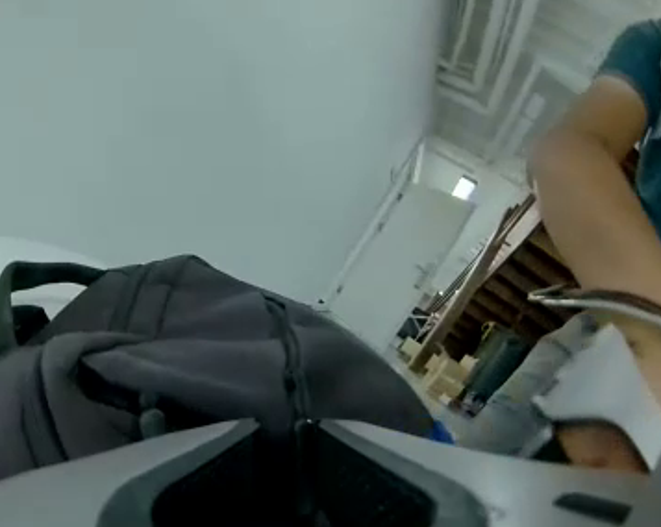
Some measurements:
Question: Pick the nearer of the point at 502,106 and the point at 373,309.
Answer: the point at 502,106

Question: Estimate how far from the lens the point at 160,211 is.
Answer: 0.566 m

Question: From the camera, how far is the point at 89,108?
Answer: 0.322 m

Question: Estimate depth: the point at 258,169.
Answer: 0.788 m

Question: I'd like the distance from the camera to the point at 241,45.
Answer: 0.500 m

